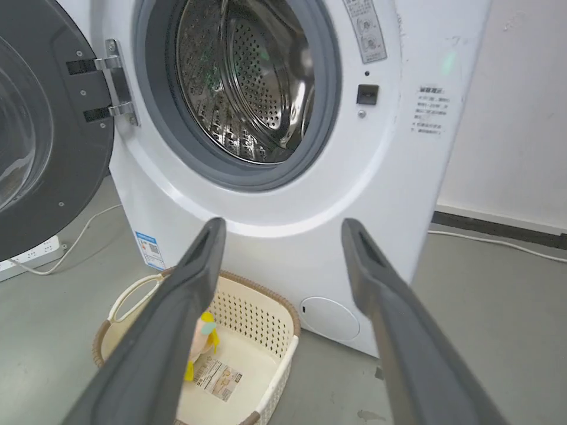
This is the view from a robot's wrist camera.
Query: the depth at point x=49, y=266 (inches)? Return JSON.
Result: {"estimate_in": 32.0}
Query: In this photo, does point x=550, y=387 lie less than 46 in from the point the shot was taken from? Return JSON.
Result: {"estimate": true}
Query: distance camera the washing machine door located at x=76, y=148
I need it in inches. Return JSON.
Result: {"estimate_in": 18.2}
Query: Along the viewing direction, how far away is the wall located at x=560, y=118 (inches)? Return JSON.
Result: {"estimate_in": 26.3}
